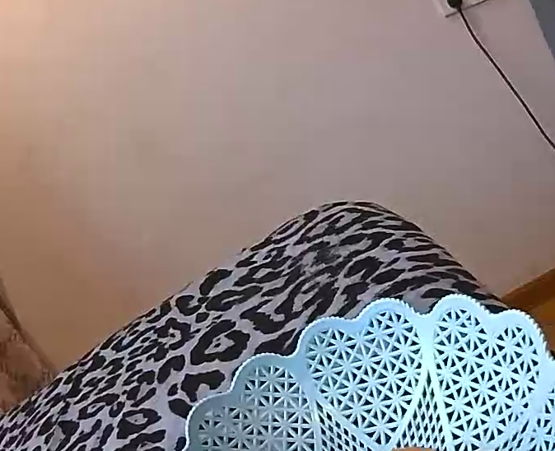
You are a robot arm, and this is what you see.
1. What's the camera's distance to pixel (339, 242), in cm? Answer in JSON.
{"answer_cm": 51.4}
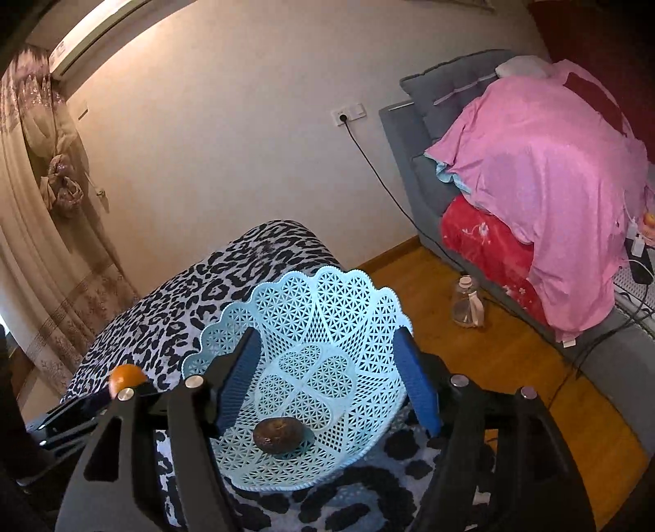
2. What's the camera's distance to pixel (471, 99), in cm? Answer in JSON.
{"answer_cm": 95.1}
